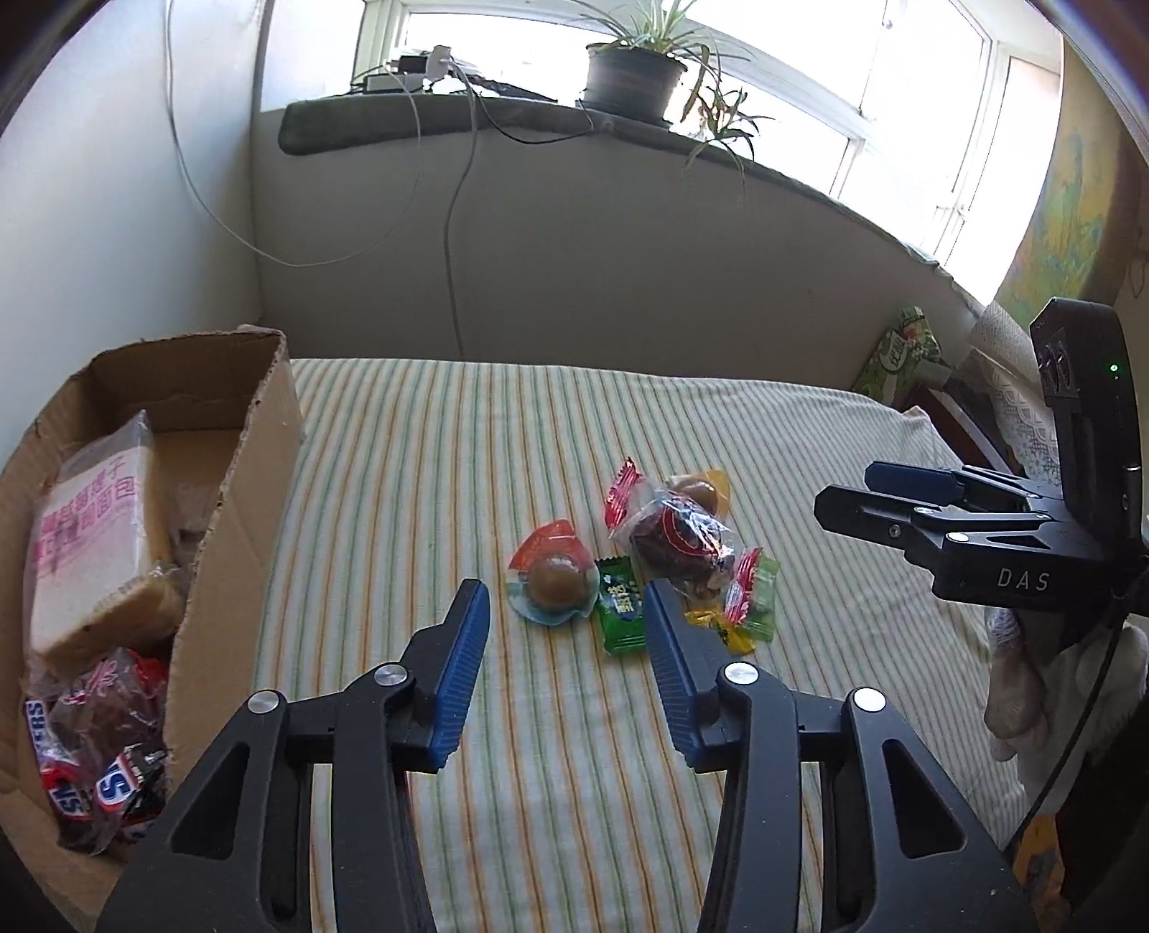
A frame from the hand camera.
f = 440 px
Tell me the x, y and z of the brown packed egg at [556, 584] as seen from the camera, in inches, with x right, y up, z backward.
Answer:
(-0.1, -1.7, -6.9)
